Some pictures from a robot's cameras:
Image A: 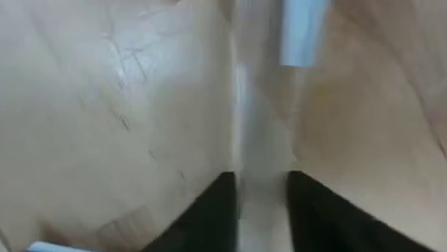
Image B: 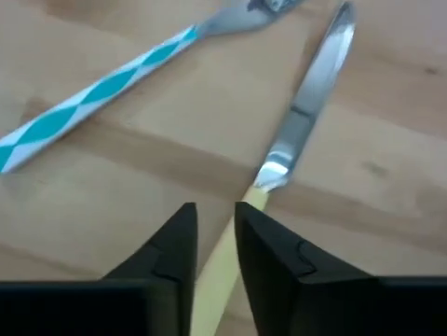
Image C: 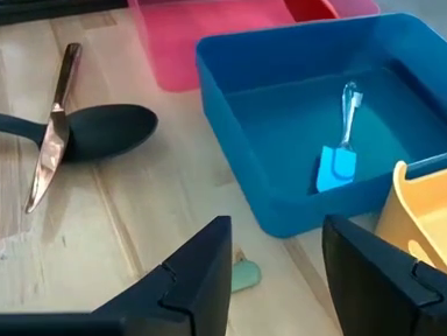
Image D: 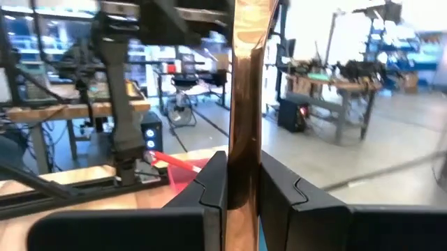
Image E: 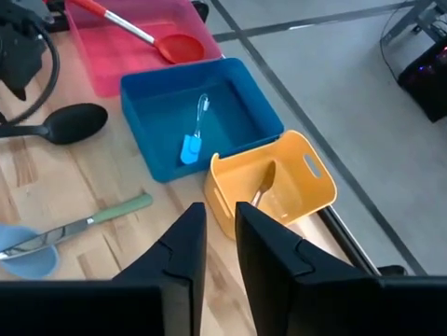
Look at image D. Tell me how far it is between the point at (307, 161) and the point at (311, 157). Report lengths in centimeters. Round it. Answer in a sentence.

A string stretched from the point at (307, 161) to the point at (311, 157) would measure 13 centimetres.

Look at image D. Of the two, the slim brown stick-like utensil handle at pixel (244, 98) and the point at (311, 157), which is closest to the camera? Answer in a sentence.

Measured from the camera, the closer of the slim brown stick-like utensil handle at pixel (244, 98) and the point at (311, 157) is the slim brown stick-like utensil handle at pixel (244, 98).

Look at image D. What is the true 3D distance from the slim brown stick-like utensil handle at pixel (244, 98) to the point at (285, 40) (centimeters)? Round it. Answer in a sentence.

Going straight from the slim brown stick-like utensil handle at pixel (244, 98) to the point at (285, 40) covers 430 centimetres.

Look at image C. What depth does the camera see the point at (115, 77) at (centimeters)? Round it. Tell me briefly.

The depth at the point at (115, 77) is 40 centimetres.

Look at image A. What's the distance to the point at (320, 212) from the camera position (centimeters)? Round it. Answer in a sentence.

The distance from the camera to the point at (320, 212) is 8 centimetres.

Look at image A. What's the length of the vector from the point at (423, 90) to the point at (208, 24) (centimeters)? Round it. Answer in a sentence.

From the point at (423, 90) to the point at (208, 24) it is 6 centimetres.

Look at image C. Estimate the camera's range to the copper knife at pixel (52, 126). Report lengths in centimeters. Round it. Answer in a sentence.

The photo places the copper knife at pixel (52, 126) at a depth of 32 centimetres.

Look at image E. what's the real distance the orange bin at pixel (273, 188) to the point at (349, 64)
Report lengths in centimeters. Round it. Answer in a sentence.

A straight line from the orange bin at pixel (273, 188) to the point at (349, 64) would be 222 centimetres long.

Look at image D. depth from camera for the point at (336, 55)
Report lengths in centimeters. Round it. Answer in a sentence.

Seen from the camera, the point at (336, 55) lies at a depth of 392 centimetres.

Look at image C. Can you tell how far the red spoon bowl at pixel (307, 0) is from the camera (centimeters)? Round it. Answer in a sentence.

The camera is separated from the red spoon bowl at pixel (307, 0) by 47 centimetres.

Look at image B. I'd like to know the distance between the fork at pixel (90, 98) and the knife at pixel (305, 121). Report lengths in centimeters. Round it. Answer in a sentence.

The direct distance between the fork at pixel (90, 98) and the knife at pixel (305, 121) works out to 11 centimetres.

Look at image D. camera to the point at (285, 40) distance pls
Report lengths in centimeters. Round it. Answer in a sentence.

The z-distance from the camera to the point at (285, 40) is 398 centimetres.

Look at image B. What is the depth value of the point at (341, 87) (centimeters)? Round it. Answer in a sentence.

The range from the camera to the point at (341, 87) is 16 centimetres.

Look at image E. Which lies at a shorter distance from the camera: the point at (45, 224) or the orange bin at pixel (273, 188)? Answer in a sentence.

Between the point at (45, 224) and the orange bin at pixel (273, 188), the one that comes first in depth is the point at (45, 224).

